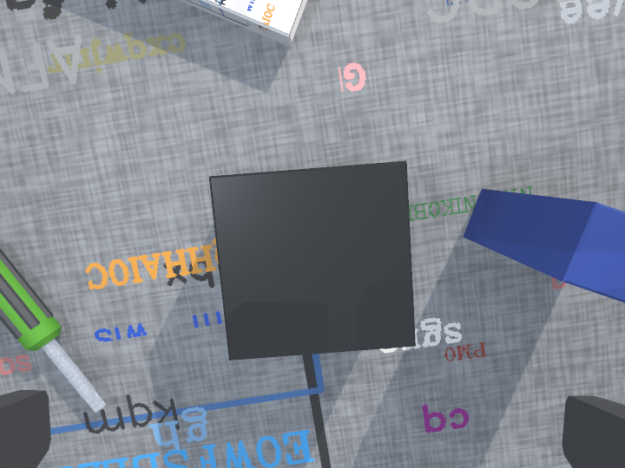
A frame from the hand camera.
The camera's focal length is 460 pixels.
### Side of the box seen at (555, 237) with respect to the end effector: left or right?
right

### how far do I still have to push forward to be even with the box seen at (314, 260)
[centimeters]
~7.5 cm

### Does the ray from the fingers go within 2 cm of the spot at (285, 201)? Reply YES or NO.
NO

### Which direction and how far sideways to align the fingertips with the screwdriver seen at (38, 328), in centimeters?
left by 13.3 cm

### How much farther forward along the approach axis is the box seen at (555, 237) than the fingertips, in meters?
~0.062 m

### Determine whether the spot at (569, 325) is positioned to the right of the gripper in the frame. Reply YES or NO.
YES

